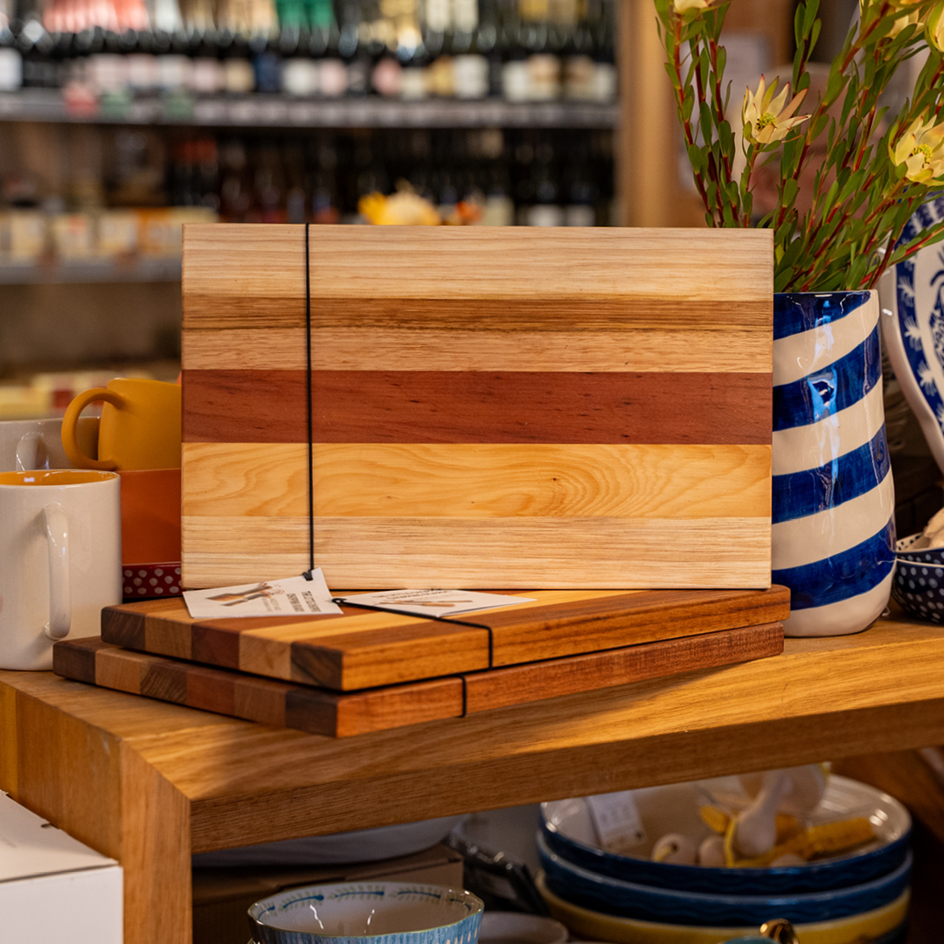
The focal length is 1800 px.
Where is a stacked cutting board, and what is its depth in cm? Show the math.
Position in the image: (421, 654)
Edges: (59, 671), (778, 632)
Size in pixels = sqrt((778 - 59)^2 + (671 - 632)^2) = 720 px
True size ≈ 35.8 cm
Distance = focal length * true size / size in pixels = 1800 * 35.8 / 720 = 89.5 cm
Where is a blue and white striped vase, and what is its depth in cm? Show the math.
Position in the image: (830, 461)
Edges: (825, 295), (836, 635)
Size in pixels = sqrt((836 - 825)^2 + (635 - 295)^2) = 340 px
True size ≈ 19.5 cm
Distance = focal length * true size / size in pixels = 1800 * 19.5 / 340 = 103.2 cm
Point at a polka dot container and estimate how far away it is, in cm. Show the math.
Position in the image: (150, 580)
Edges: (121, 585), (179, 578)
Size in pixels = sqrt((179 - 121)^2 + (585 - 578)^2) = 58 px
True size ≈ 3.3 cm
Distance = focal length * true size / size in pixels = 1800 * 3.3 / 58 = 102.4 cm
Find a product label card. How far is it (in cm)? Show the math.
Position in the image: (435, 601)
Edges: (335, 598), (531, 601)
Size in pixels = sqrt((531 - 335)^2 + (601 - 598)^2) = 196 px
True size ≈ 10.3 cm
Distance = focal length * true size / size in pixels = 1800 * 10.3 / 196 = 94.6 cm
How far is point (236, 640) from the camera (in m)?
0.88
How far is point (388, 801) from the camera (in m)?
0.97
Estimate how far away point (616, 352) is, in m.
0.98
